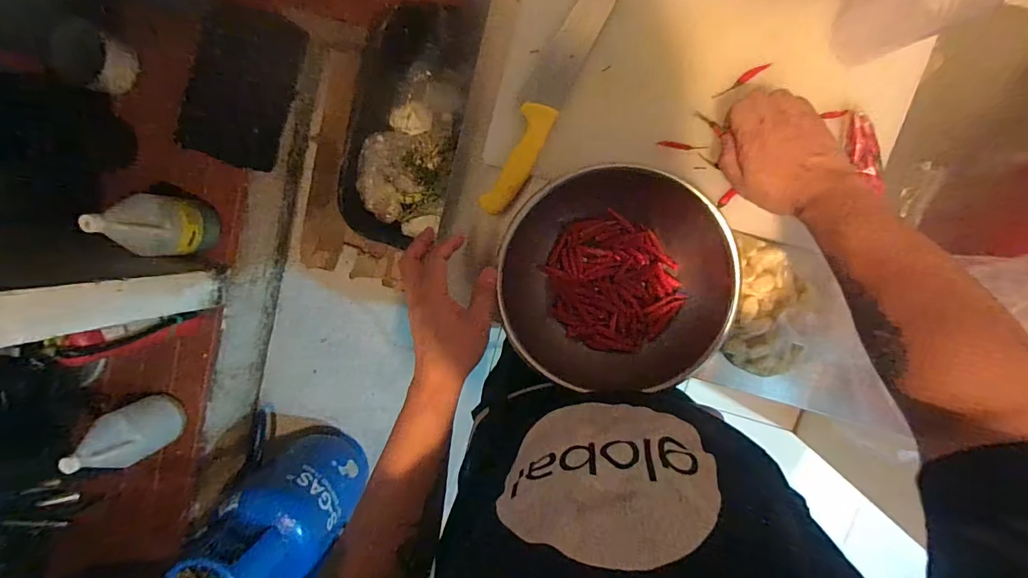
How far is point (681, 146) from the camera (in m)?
0.515
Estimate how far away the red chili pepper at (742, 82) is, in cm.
49.9
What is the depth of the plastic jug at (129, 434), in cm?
111.3
